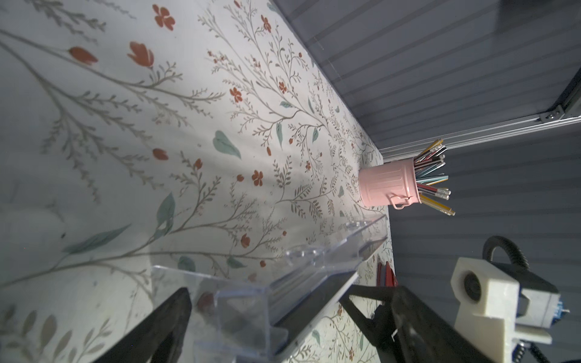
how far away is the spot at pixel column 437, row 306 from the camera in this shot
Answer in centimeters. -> 60.2 centimeters
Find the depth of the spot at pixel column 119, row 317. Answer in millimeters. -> 113 millimeters
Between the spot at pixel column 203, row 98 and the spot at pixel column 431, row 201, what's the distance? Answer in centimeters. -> 43.0 centimeters
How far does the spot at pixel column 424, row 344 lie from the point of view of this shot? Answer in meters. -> 0.074 meters
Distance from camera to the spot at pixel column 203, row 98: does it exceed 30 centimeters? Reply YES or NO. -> NO
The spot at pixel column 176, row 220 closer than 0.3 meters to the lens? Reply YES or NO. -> YES
